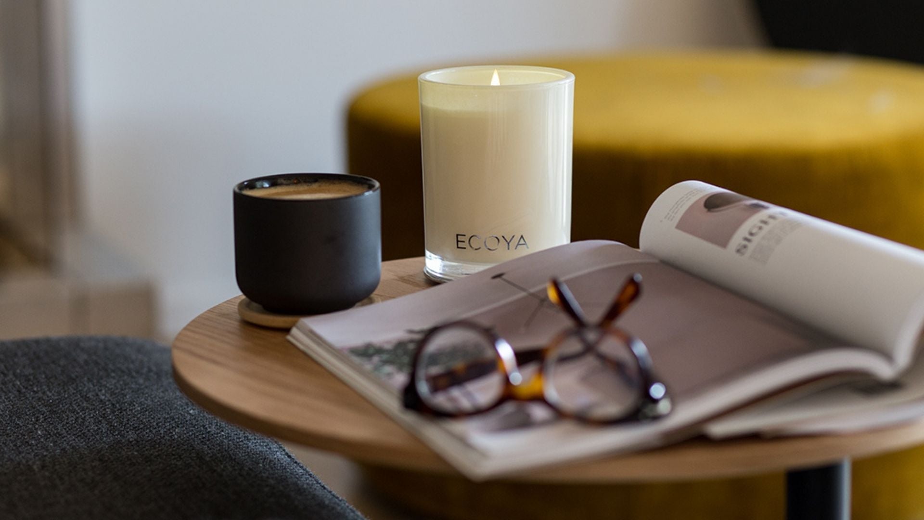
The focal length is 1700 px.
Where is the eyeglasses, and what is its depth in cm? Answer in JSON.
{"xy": [541, 372], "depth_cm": 80.8}
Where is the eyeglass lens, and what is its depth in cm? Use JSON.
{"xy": [593, 376], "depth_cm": 84.5}
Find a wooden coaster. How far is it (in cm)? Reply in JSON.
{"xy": [275, 318], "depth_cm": 98.9}
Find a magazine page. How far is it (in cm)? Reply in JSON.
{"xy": [520, 310], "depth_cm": 93.7}
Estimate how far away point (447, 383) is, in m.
0.845
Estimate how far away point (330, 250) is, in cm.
97.5
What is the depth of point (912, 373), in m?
0.862
